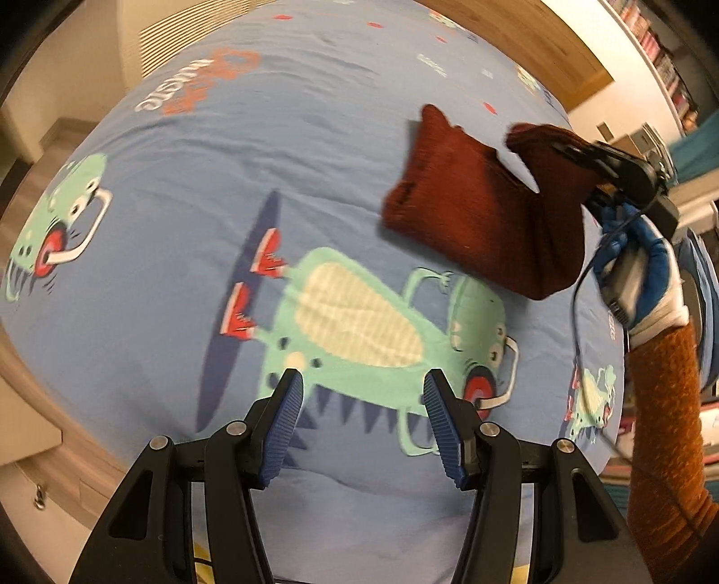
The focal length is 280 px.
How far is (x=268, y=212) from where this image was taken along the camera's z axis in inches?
10.83

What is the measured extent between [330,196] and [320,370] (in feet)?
0.641

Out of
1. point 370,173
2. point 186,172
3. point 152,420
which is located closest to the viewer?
point 152,420

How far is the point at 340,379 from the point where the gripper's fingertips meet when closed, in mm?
143

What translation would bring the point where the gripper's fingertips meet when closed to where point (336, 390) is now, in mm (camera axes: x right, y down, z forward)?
(-23, 53, 131)

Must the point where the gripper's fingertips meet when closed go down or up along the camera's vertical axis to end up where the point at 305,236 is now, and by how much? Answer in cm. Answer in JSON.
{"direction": "up", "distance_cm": 10.4}

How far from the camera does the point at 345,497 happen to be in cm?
23.9

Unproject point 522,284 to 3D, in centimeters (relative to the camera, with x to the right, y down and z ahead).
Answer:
(23.8, -2.5, 35.5)

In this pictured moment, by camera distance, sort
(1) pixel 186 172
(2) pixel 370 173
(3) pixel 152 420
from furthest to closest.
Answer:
(2) pixel 370 173 > (1) pixel 186 172 > (3) pixel 152 420

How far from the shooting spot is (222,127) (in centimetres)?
27.8

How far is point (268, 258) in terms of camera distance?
26.5cm

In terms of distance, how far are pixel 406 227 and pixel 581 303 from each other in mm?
490

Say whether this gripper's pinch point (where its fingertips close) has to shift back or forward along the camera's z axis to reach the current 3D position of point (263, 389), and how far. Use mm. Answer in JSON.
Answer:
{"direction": "forward", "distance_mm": 105}

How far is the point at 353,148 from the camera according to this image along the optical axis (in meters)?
0.337

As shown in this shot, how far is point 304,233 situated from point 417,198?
0.143m

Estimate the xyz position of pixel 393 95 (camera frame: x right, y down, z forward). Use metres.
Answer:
(0.062, -0.384, 0.407)

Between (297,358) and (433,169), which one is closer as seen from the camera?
(297,358)

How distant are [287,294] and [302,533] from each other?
25.7 cm

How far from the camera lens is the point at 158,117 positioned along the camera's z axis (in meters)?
0.237

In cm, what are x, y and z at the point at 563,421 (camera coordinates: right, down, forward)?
(39.0, 23.0, 38.8)

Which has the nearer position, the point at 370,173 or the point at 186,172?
the point at 186,172

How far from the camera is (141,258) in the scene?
0.717 ft

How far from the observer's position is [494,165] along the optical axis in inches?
16.44

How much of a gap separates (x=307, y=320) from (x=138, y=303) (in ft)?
0.590

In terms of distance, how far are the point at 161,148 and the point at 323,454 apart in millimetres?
411

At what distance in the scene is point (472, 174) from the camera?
1.252 feet

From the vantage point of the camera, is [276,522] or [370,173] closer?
[276,522]
